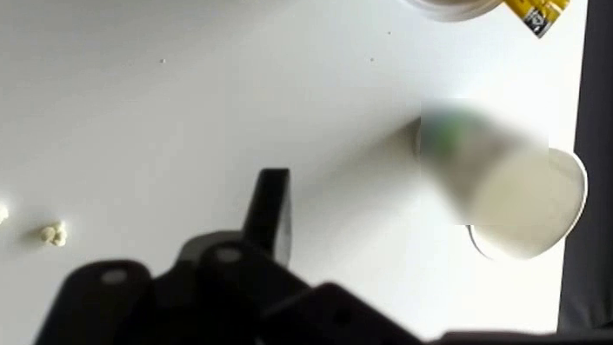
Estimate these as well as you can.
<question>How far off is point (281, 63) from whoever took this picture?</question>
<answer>~438 millimeters</answer>
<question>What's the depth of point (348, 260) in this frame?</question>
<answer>~533 millimeters</answer>
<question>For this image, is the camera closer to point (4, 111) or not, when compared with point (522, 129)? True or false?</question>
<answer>true</answer>
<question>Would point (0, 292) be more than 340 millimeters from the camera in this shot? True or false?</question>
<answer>true</answer>
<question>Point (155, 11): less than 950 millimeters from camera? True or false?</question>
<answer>true</answer>
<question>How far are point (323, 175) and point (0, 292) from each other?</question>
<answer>~237 millimeters</answer>
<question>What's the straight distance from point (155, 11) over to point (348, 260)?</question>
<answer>~255 millimeters</answer>
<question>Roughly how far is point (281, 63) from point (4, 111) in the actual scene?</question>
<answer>~175 millimeters</answer>
